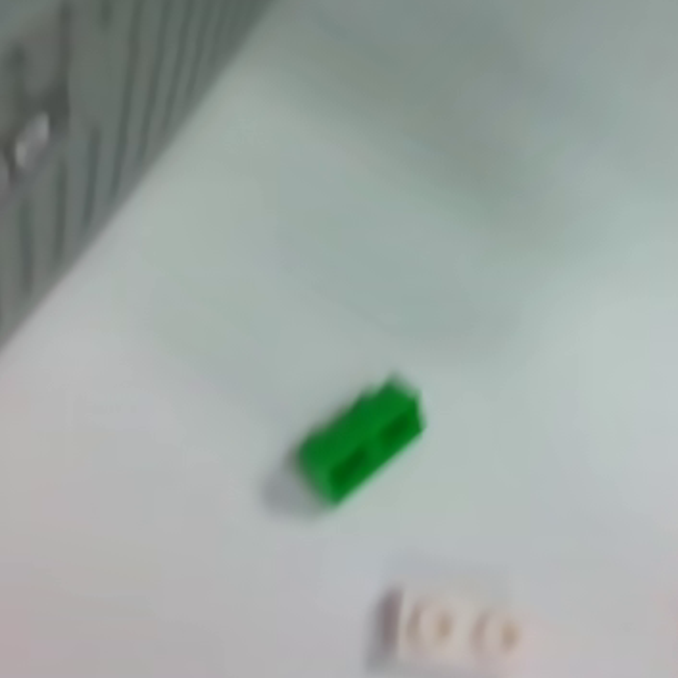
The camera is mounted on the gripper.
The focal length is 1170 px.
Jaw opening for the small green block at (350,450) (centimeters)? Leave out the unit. 1.6
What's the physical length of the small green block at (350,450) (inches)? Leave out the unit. 1.3
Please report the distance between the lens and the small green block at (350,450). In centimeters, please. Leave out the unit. 27.3
